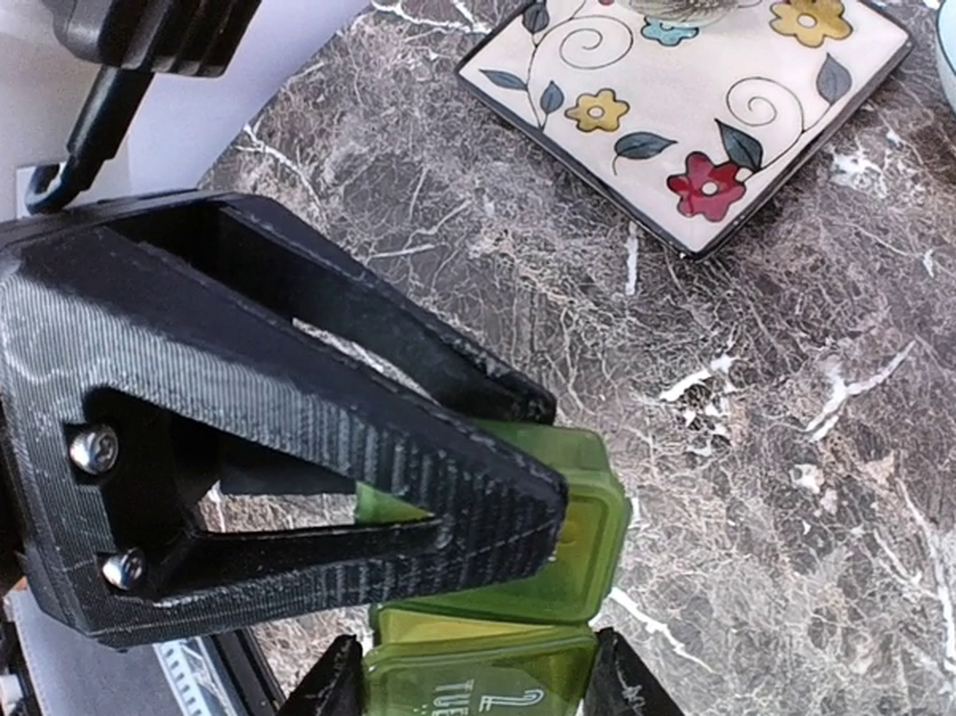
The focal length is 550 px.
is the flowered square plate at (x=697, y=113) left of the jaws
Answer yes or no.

No.

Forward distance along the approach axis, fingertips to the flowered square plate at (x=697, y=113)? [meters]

0.226 meters.

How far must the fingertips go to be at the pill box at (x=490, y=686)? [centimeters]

1.1 centimeters.

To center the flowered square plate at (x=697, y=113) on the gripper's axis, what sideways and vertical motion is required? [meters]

Right 0.117 meters, up 0.109 meters.

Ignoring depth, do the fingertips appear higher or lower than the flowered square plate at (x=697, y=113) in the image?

Lower.

